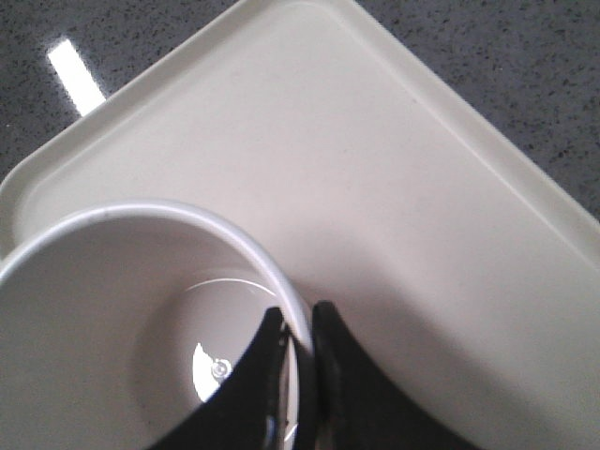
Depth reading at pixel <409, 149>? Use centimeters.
21.2 cm.
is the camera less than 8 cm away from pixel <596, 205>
no
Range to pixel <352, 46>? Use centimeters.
Approximately 23.8 cm.
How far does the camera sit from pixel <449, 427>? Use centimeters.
Looks like 17.2 cm.
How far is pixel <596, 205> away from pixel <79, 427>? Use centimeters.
They're about 20.4 cm apart.
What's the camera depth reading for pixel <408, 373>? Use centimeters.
I'd say 18.1 cm.
